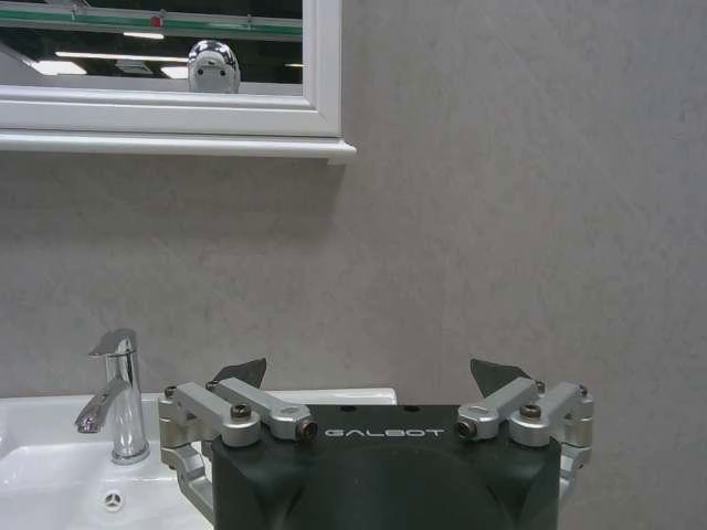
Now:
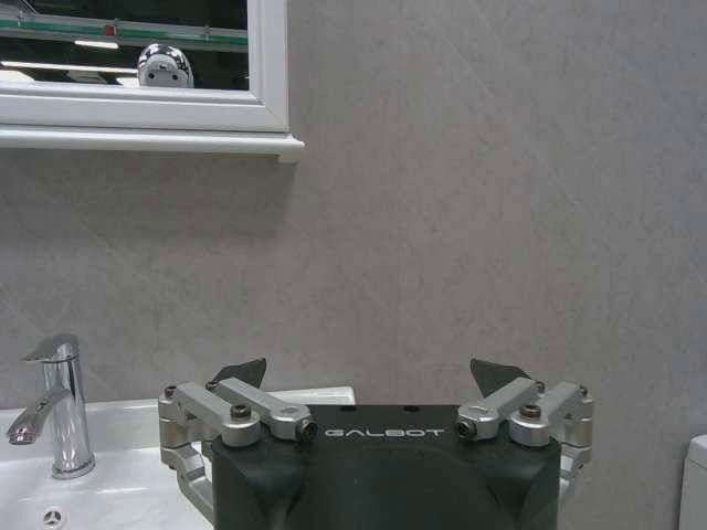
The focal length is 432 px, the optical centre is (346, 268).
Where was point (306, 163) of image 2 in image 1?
[355, 165]
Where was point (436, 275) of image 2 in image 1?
[483, 279]
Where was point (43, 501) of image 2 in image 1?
[104, 484]
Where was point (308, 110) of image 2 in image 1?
[358, 112]
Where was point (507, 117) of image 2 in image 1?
[563, 118]
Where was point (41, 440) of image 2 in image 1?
[105, 429]
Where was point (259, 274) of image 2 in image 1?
[305, 275]
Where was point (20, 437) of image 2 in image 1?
[87, 427]
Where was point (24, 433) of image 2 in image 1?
[90, 423]
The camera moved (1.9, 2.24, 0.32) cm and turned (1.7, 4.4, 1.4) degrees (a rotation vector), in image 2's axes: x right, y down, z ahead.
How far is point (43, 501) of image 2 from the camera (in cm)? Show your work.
Match in image 1: (104, 484)
Lens distortion: small
Without the rotation = (104, 484) rotated by (-1.7, -4.4, -1.4) degrees = (60, 518)
Disparity in x = 60 − 43 = 17 px
Pixels from centre = 60 − 346 = -286 px
Depth = (focal length × move right − pixels from centre × move ahead) ÷ disparity = (432 × 1.9 − (-286) × 0.32) ÷ 17 = (820.8 − (-91.52)) ÷ 17 = 912.32 ÷ 17 = 53.7 cm
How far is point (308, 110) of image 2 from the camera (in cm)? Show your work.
Match in image 1: (358, 112)
Lens distortion: small
Without the rotation = (358, 112) rotated by (-1.7, -4.4, -1.4) degrees = (321, 126)
Disparity in y = 126 − 110 = 16 px
Pixels from centre = 126 − 268 = -142 px
Depth = (focal length × move down − pixels from centre × move ahead) ÷ disparity = (432 × 2.24 − (-142) × 0.32) ÷ 16 = (967.68 − (-45.44)) ÷ 16 = 1013.12 ÷ 16 = 63.3 cm
